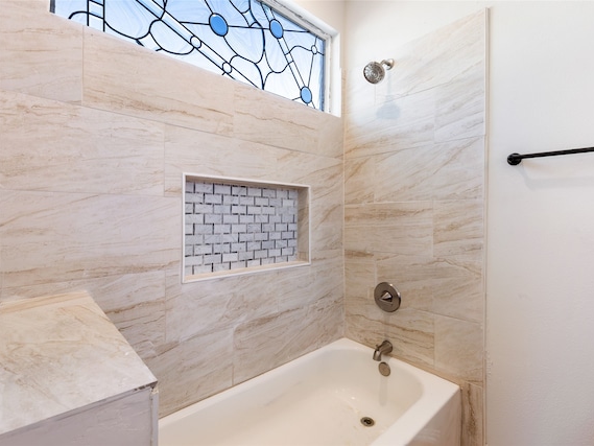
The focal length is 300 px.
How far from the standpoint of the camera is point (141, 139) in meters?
1.15

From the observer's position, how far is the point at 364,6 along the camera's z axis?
1.80 metres

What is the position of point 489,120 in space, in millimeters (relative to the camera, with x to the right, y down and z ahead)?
(860, -459, 1357)

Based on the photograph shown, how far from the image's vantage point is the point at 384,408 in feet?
5.39

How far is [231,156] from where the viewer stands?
1.39 metres

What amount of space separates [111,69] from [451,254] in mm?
1620

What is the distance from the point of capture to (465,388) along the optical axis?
1440 mm

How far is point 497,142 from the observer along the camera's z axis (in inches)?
52.6

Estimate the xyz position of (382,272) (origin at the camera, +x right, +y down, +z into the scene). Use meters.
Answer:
(0.49, 0.28, 1.73)

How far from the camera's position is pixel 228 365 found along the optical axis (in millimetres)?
1407

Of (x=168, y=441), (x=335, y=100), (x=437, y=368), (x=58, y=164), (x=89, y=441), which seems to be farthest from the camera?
(x=335, y=100)

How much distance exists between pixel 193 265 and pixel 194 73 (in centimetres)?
83

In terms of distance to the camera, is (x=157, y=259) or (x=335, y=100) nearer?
(x=157, y=259)

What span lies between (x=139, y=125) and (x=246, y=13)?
91cm

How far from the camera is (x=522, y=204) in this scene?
1272 millimetres

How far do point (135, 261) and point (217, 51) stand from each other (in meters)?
1.04

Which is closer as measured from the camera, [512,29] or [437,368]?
[512,29]

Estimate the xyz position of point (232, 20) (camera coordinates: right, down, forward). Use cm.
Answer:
(-32, -102, 153)

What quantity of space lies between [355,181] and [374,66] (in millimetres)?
623

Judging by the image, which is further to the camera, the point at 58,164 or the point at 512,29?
the point at 512,29

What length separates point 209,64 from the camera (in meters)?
1.43

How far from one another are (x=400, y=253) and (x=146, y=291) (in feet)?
4.08

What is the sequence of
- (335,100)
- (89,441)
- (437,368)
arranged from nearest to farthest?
(89,441) → (437,368) → (335,100)
